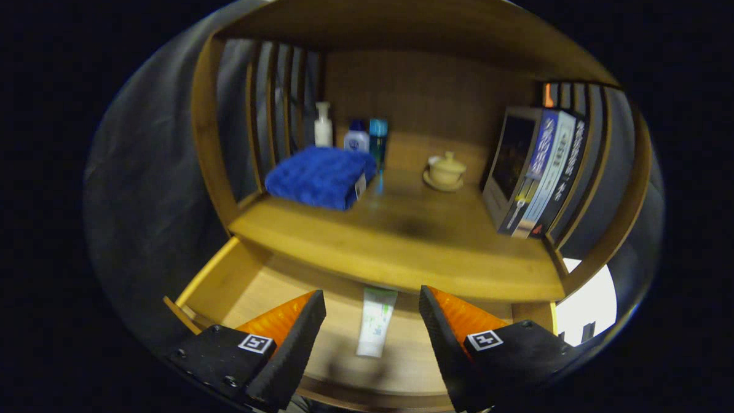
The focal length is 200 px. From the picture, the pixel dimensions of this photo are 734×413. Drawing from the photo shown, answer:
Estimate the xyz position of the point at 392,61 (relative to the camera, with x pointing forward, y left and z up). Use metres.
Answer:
(0.374, -0.062, 0.433)

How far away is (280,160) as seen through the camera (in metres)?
0.410

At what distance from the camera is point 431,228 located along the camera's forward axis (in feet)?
1.013

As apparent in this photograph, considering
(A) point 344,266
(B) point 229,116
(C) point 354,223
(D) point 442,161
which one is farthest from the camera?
(B) point 229,116

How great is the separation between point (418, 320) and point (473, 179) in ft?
1.405

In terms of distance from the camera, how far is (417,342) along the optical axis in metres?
0.223

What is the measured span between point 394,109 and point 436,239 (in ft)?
1.298

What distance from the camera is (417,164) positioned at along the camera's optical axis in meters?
0.527

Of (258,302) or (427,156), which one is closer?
(258,302)

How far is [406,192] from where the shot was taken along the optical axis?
0.407m

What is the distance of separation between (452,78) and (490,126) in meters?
0.175

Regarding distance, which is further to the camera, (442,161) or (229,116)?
(229,116)

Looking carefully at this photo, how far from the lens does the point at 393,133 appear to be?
1.642ft

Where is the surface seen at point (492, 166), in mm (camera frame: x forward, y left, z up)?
(390, -295, 108)

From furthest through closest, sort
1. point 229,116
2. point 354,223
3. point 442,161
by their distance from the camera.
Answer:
1. point 229,116
2. point 442,161
3. point 354,223

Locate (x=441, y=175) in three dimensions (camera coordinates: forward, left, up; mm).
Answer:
(423, -168, 81)

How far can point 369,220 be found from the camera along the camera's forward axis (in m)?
0.323

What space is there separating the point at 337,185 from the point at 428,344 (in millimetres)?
335

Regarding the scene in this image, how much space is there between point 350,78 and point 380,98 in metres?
0.116

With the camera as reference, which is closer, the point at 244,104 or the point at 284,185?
the point at 284,185

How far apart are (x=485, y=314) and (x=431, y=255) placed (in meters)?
0.173

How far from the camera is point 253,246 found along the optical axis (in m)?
0.307

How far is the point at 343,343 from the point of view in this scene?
224mm
